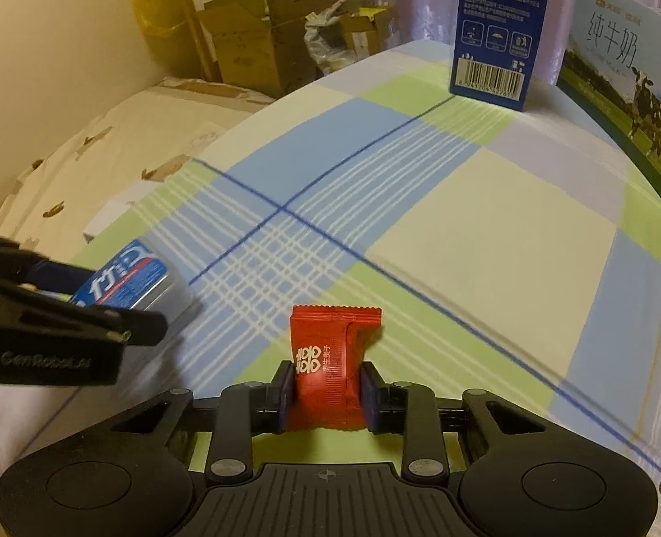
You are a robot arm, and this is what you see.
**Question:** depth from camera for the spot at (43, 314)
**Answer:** 78 millimeters.

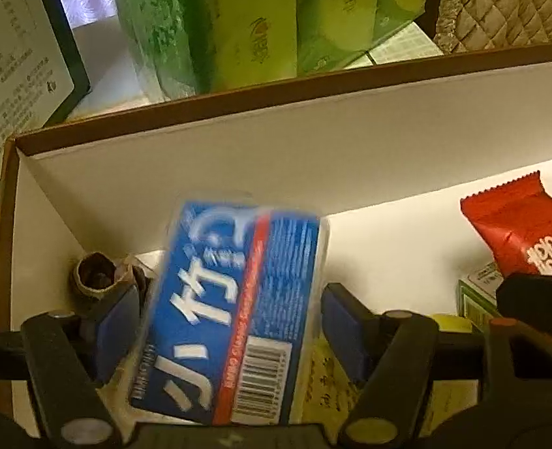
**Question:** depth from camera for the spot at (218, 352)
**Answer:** 138 millimeters.

